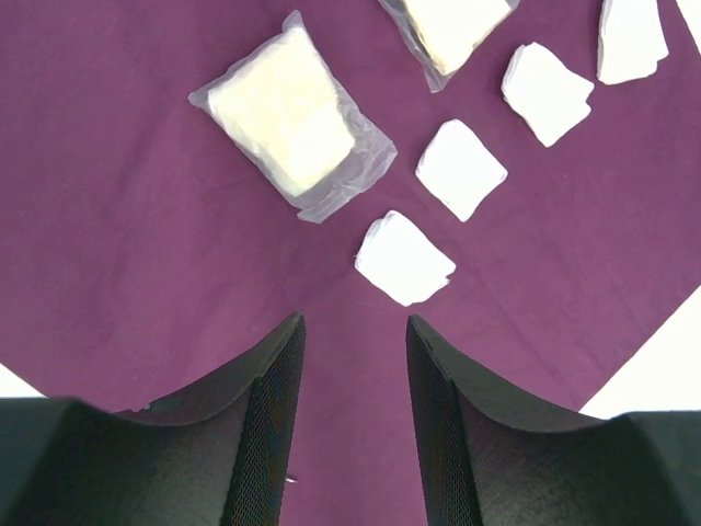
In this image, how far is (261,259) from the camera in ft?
1.075

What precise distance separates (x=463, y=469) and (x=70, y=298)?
1.026 ft

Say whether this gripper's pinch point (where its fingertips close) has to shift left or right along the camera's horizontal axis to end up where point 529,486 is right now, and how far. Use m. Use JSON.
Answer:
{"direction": "right", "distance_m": 0.023}

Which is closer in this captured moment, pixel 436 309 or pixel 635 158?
pixel 436 309

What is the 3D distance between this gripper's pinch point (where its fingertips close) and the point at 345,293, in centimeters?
20.4

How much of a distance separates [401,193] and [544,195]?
141mm

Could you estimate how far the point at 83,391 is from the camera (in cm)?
31.0

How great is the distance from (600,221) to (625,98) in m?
0.115

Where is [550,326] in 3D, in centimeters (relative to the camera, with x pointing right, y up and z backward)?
(19.0, -5.9, -42.1)

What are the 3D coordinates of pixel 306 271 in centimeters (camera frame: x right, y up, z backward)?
(-4.1, -0.4, -34.0)

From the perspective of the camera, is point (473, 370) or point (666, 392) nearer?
point (473, 370)

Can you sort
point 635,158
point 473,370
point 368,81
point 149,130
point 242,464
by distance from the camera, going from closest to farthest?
point 242,464 < point 473,370 < point 149,130 < point 368,81 < point 635,158

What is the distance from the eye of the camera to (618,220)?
0.418 metres

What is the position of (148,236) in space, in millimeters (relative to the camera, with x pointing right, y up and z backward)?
(-149, 21, -302)

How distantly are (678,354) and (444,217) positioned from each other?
0.345 metres

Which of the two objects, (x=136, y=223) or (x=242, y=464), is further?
(x=136, y=223)

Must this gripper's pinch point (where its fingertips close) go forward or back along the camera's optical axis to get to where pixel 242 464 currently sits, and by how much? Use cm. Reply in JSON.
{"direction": "back", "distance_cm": 7.6}

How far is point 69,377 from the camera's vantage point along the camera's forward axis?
0.305 metres

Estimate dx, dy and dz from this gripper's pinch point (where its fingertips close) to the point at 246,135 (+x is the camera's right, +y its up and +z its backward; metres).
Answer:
(-0.074, 0.110, -0.141)

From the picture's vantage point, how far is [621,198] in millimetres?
413

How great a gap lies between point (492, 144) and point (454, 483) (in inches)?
13.09

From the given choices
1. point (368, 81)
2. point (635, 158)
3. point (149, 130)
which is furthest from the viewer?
point (635, 158)

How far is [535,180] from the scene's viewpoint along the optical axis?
38.2 cm

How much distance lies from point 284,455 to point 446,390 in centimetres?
5.2

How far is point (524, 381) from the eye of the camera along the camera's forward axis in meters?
0.426

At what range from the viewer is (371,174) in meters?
0.319

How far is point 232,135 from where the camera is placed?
0.955 ft
